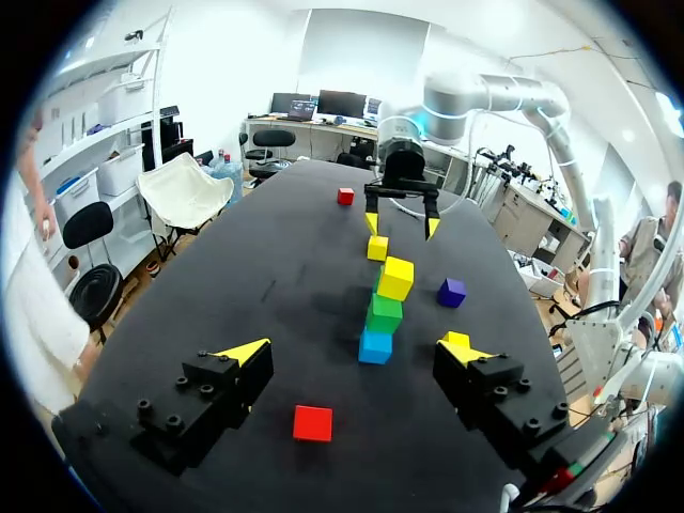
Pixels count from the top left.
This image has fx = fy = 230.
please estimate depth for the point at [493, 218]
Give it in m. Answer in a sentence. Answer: It's roughly 1.98 m from the lens.
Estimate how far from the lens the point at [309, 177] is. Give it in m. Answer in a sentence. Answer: I'd estimate 0.63 m.
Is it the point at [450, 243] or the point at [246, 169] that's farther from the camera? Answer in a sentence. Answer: The point at [246, 169] is further.
